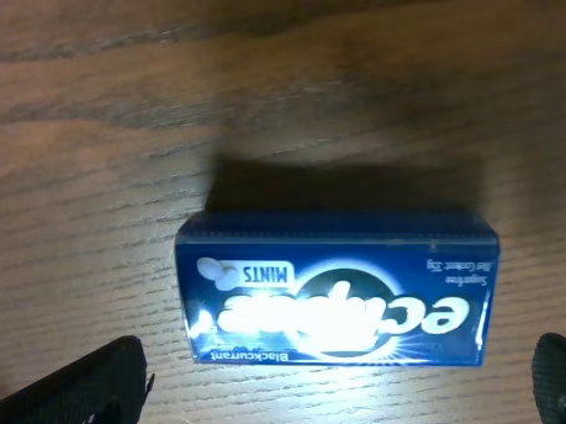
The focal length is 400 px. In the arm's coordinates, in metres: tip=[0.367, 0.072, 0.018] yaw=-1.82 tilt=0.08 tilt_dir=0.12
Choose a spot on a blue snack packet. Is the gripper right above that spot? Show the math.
Blue snack packet: pixel (326, 289)
Going straight down, the gripper lands at: (334, 344)
Offset right in the image ≈ -0.002 m
Offset up in the image ≈ 0.016 m
Image right, in the arm's axes = (cos(yaw), sin(yaw)) = (cos(-1.82), sin(-1.82)) = (-0.247, -0.969)
Image up, in the arm's axes = (-sin(yaw), cos(yaw)) = (0.969, -0.247)
Move = offset right × image right + offset up × image up = -0.002 × (-0.247, -0.969) + 0.016 × (0.969, -0.247) = (0.016, -0.002) m
Target = tip + move = (0.367, 0.072) + (0.016, -0.002) = (0.383, 0.070) m
Distance to move = √(0.016² + (-0.002)²) = 0.016 m
Lined up (within 0.02 m)? 0.016 < 0.02, so yes
